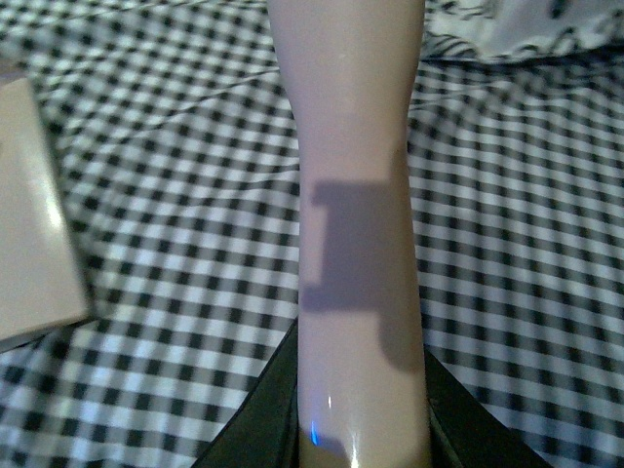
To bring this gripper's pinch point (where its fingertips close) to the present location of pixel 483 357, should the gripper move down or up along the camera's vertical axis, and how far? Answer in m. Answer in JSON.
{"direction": "down", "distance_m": 0.057}

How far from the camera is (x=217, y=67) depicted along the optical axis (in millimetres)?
358

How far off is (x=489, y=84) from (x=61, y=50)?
1.290ft

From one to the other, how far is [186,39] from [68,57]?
4.14 inches

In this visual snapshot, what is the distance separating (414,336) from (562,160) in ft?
1.120

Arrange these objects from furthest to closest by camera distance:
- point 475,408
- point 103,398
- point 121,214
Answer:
1. point 121,214
2. point 103,398
3. point 475,408

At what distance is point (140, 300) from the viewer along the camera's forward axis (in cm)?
25.7

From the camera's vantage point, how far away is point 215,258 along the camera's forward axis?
0.900ft

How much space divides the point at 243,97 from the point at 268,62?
0.185 ft

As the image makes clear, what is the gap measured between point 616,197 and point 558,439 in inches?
8.23

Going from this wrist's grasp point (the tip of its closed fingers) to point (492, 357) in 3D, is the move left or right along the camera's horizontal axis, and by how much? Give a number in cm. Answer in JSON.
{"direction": "right", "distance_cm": 11.3}

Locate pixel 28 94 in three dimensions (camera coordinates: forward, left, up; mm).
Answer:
(306, 225, 115)

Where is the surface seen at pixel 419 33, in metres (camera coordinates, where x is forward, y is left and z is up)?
(0.089, -0.025, 0.047)

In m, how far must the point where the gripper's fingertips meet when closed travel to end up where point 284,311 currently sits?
0.167

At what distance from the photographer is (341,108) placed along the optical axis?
0.268 ft

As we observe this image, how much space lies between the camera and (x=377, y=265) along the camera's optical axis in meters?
0.074

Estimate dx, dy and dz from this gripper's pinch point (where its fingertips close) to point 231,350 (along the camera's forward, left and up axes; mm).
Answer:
(150, 59, -50)

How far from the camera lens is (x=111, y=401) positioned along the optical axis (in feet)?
0.757

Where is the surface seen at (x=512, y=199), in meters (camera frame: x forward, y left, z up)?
(0.314, -0.163, 0.032)

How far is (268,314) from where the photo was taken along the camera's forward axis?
10.29 inches

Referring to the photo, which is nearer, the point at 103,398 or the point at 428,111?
the point at 103,398

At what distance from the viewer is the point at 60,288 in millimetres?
240

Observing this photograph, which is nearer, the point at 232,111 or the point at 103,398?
the point at 103,398

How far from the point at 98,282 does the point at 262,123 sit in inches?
7.03

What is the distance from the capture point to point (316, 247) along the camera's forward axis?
0.254 ft

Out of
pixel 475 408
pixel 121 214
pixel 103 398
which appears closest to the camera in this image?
pixel 475 408

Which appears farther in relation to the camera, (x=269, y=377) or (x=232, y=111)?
(x=232, y=111)
